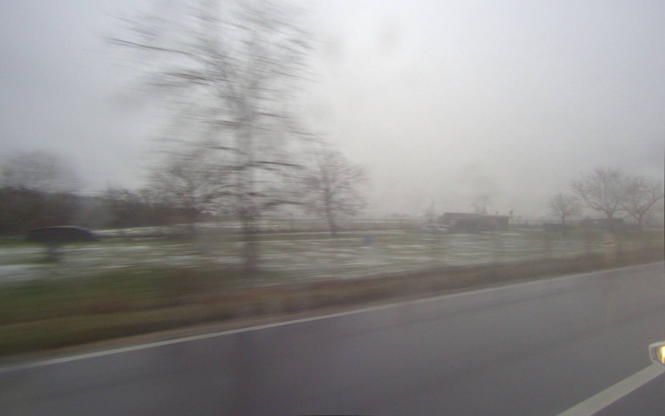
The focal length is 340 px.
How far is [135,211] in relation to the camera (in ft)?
36.5

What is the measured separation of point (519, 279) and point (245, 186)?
10506 mm

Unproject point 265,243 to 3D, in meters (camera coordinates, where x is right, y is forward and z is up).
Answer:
(-5.65, 27.88, -2.58)

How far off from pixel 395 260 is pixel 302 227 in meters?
34.4

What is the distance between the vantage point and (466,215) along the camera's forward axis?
191ft

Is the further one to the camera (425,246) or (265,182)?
(425,246)

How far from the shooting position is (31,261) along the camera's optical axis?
55.1 ft

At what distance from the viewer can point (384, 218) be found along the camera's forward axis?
58741mm

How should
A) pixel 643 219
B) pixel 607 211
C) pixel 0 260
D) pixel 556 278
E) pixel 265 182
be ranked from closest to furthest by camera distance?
pixel 556 278
pixel 265 182
pixel 0 260
pixel 643 219
pixel 607 211

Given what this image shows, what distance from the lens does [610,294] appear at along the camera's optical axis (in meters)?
12.0

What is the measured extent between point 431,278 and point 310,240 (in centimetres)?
2159

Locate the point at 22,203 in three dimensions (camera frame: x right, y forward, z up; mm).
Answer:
(-29064, 31681, 626)

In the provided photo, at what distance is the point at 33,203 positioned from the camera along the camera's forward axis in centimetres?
3175

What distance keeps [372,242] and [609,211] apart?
4667 cm

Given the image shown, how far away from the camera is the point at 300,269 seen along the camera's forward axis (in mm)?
14703

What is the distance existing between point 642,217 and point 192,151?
27785 mm

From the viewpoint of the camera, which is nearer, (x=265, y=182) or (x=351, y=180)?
(x=351, y=180)

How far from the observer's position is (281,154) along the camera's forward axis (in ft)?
49.4

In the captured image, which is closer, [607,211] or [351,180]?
[351,180]

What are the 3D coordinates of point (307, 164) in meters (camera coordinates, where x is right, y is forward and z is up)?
(-1.20, 14.90, 1.92)

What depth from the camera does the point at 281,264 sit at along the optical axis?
53.8ft

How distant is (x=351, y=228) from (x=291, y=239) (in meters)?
24.7

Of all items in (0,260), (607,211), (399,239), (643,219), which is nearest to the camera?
(0,260)
